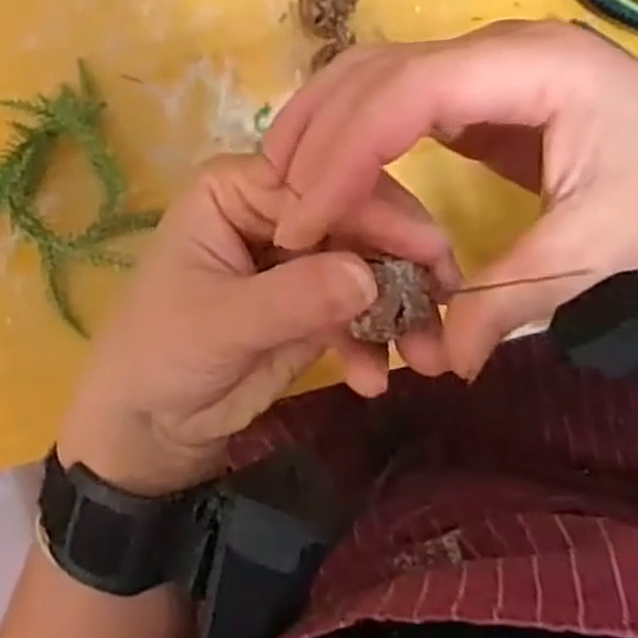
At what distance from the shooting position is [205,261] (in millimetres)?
234

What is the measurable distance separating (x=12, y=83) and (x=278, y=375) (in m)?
0.222

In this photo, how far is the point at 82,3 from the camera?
0.380m

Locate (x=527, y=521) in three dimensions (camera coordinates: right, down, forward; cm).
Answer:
(7.5, 7.1, 32.5)

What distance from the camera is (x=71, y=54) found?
0.383 metres

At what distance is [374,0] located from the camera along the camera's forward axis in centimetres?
38.5

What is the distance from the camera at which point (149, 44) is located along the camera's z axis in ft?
1.258

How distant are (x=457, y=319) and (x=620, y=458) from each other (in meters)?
0.291

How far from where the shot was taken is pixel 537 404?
1.530ft

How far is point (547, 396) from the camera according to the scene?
1.523ft

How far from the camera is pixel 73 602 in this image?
30.5 cm

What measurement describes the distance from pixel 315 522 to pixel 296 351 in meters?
0.226

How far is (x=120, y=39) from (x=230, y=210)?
19.4 cm

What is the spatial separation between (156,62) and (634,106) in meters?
0.252

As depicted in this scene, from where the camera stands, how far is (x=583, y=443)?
458 mm

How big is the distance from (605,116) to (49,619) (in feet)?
0.811

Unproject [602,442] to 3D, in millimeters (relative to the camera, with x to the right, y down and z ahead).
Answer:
(145, 60, 456)

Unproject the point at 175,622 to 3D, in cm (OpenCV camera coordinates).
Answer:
(-4.9, 9.9, 29.7)
